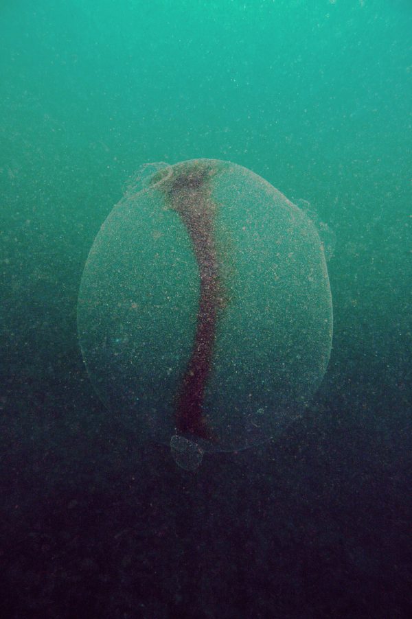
distance from the gelatinous sphere seen at column 207, row 310 to pixel column 318, row 506 ... 1.0 m
pixel column 119, row 530 z distance from camera ... 1.4 m
dist pixel column 141, row 526 to the dark reddish stripe seen at column 209, row 300 ... 1.0 m
